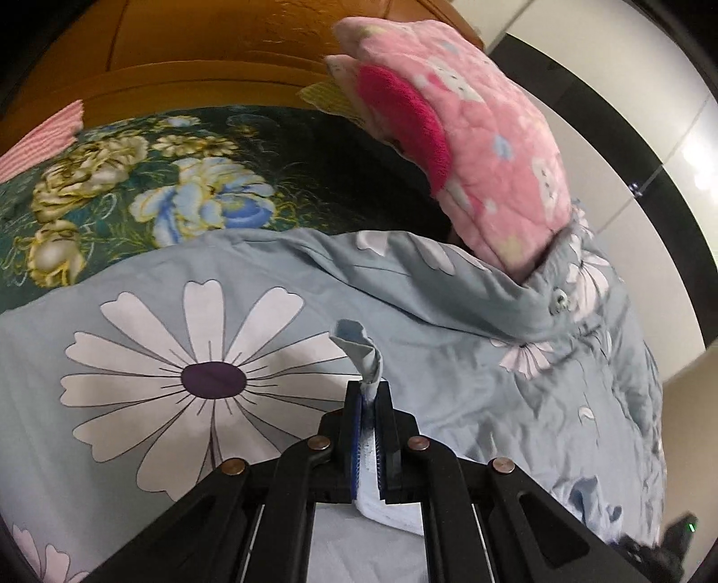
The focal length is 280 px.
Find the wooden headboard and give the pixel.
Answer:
[180,50]

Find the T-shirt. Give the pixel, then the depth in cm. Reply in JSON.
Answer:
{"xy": [364, 354], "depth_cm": 10.9}

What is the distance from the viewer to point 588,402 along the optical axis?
327mm

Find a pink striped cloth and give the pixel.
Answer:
(45, 135)

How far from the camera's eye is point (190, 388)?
15.6 centimetres

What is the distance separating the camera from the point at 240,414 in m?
0.164

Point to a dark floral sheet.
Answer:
[135, 189]

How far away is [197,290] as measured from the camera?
19.2cm

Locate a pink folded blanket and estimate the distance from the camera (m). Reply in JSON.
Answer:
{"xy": [471, 148], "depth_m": 0.228}

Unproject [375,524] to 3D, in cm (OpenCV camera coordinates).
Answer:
(0.9, 14.8, 15.4)

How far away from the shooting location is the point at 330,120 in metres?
0.585

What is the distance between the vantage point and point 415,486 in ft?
0.209

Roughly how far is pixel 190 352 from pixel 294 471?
0.149 metres

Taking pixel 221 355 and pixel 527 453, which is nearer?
pixel 221 355

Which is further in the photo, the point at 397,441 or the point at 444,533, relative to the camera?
the point at 397,441

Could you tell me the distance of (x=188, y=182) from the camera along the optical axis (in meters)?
0.289

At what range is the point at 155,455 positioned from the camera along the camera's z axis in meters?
0.119

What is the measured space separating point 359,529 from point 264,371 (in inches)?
5.22

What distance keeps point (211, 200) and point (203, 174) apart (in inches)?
2.62

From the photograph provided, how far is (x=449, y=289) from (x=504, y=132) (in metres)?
0.193

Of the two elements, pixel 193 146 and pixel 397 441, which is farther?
pixel 193 146

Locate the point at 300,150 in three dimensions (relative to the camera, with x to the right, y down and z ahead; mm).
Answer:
(-120, -315, 454)
